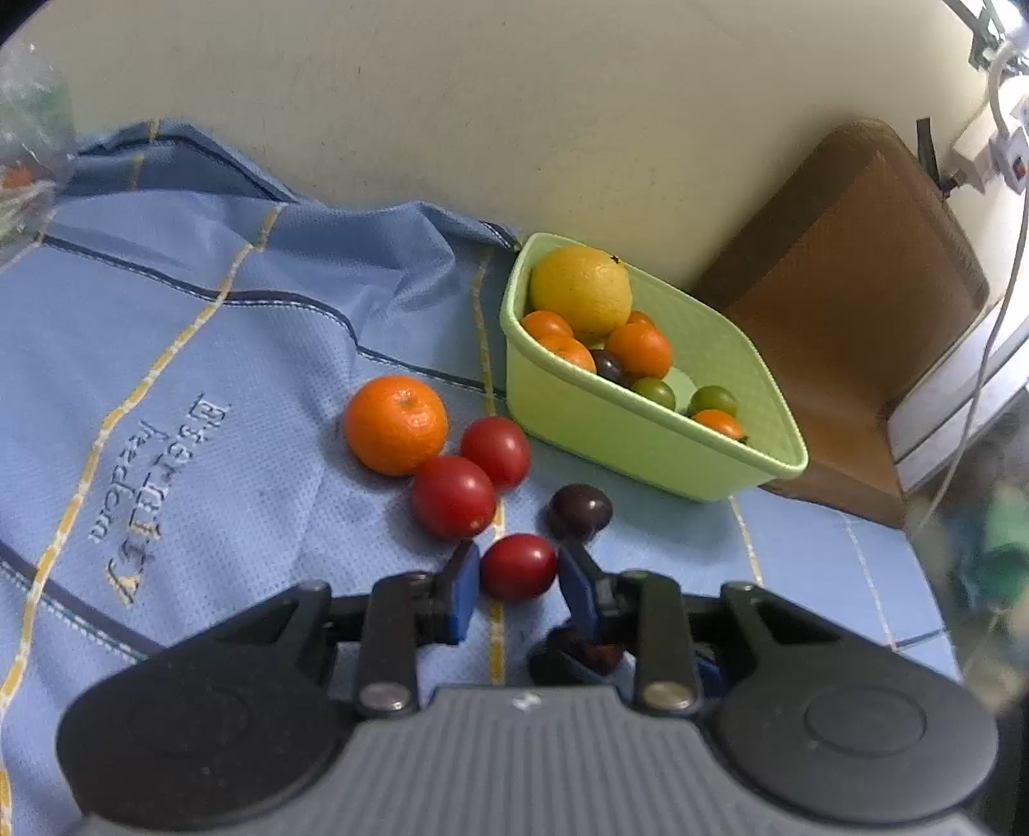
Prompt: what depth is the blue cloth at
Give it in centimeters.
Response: From the viewpoint of this photo, the blue cloth is 16.3 cm away.

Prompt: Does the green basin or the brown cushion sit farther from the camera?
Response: Comparing the brown cushion and the green basin, the more distant object is the brown cushion.

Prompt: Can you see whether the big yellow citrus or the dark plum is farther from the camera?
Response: For the big yellow citrus versus the dark plum, the deeper object is the big yellow citrus.

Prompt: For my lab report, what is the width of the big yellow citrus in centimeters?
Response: From the image, the width of the big yellow citrus is estimated at 6.3 cm.

